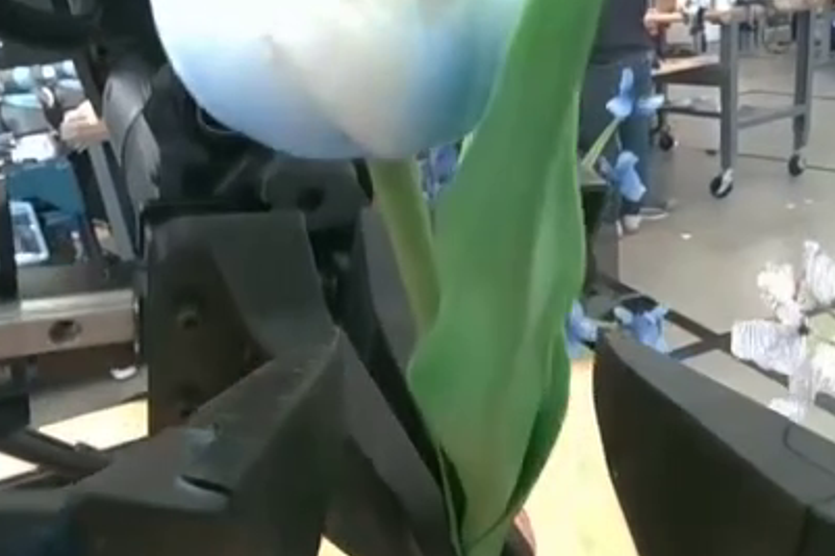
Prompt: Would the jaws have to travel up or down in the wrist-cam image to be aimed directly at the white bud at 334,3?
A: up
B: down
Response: A: up

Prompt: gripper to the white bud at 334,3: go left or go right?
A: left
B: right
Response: A: left

